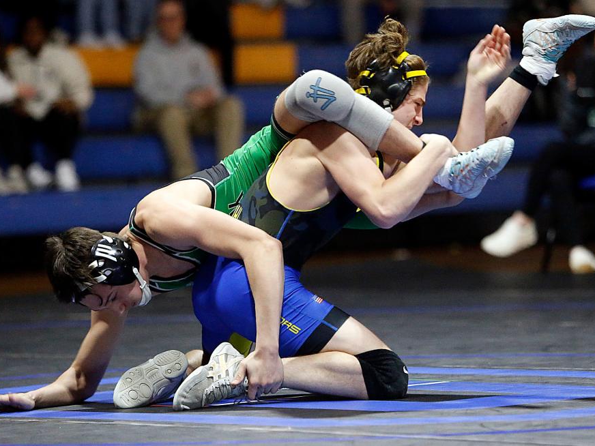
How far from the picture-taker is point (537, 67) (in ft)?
22.8

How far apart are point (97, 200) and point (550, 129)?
184 inches

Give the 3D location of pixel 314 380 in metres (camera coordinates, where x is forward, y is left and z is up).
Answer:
(6.29, -0.05, -0.44)

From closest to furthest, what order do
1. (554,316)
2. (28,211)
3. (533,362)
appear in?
(533,362)
(554,316)
(28,211)

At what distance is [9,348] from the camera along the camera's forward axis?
30.3ft

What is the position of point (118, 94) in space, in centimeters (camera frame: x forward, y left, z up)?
(1628, 128, 92)

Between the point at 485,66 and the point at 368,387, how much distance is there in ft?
3.83

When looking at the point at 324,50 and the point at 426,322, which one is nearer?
the point at 426,322

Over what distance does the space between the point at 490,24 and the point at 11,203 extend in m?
7.11

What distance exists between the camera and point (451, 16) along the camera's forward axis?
20.1 meters

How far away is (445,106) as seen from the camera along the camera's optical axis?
18.0m

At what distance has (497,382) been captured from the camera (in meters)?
6.82

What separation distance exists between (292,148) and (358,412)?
35.3 inches

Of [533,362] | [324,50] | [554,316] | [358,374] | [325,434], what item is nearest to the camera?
[325,434]

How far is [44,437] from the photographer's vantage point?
18.5 ft

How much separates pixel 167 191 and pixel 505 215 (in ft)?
38.1

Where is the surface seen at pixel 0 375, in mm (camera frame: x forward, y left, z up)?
(7914, 1031, -529)

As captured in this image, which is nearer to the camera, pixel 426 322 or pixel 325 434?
pixel 325 434

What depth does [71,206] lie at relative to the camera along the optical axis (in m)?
14.4

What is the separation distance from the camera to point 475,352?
8.21 m

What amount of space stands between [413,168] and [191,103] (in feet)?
31.7

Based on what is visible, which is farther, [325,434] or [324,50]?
[324,50]

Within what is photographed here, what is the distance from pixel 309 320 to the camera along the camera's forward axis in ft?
21.0
